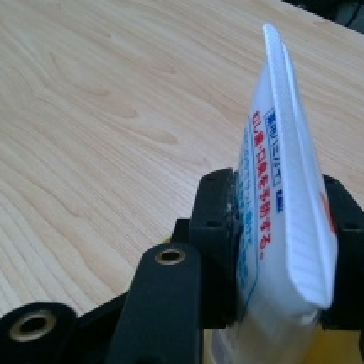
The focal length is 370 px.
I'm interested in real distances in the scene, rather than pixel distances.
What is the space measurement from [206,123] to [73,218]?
5.06 inches

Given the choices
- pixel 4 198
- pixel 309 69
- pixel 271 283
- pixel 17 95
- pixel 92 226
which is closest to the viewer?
pixel 271 283

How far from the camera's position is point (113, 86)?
0.355 m

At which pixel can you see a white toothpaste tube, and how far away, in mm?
(287, 214), 66 mm

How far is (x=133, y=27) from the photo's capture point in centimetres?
41.2

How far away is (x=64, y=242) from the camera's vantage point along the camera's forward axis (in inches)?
10.27

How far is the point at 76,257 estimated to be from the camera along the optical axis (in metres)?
0.253

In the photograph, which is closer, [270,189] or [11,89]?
[270,189]

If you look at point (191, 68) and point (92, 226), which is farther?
point (191, 68)

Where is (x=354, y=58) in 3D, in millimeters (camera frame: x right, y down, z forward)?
(170, -123, 342)

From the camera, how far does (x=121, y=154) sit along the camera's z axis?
303 millimetres

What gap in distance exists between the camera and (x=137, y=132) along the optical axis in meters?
0.315

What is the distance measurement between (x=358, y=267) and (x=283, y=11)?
0.401 metres

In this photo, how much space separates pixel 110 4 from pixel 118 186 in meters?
0.271

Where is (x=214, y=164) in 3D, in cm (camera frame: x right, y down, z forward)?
(2.6, -1.4, 28.4)

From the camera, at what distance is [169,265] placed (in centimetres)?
7.2

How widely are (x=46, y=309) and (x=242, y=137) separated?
0.249 metres

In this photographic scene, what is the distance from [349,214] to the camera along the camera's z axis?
8.0 cm
